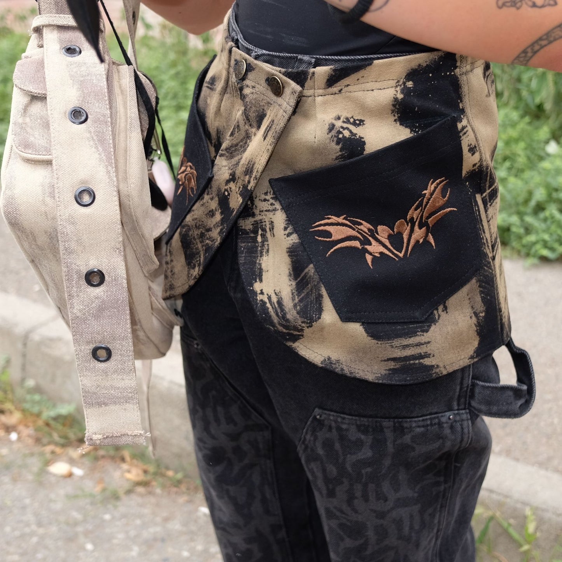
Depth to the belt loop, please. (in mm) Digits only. 1067
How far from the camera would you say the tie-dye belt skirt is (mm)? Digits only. 1020
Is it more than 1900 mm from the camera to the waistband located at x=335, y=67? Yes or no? No.
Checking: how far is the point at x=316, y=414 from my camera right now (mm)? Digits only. 1084
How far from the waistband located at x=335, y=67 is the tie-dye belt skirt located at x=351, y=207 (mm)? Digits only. 134
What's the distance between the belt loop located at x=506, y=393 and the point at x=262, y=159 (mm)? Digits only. 340
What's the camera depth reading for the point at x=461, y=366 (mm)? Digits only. 1046
